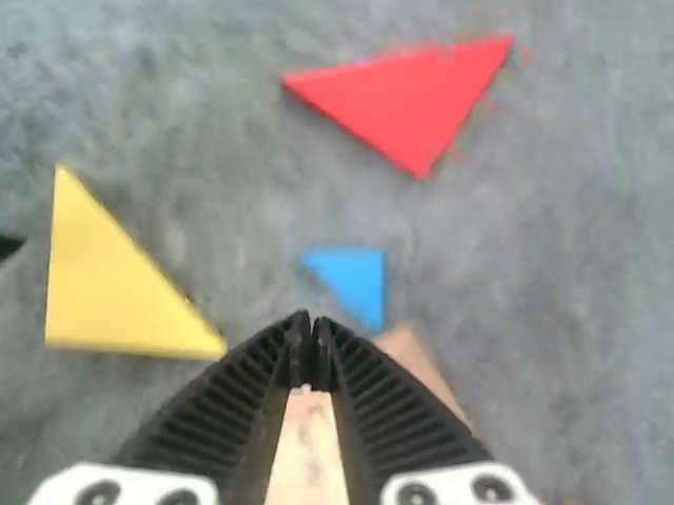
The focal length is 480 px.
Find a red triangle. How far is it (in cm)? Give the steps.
Location: (405, 91)
Endpoints: (396, 52), (421, 177)
Span in pixels = sqrt((421 - 396)**2 + (177 - 52)**2) = 127 px
Physical span ~ 5.6 cm
Distance = focal length * physical span / span in pixels = 480 * 5.6 / 127 = 21.2 cm
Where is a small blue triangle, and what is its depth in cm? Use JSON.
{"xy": [353, 278], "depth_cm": 21.7}
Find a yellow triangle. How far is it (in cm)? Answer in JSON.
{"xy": [105, 278], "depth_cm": 19.6}
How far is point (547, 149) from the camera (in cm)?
22.1
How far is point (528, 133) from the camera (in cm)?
21.9
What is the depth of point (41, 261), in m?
0.200
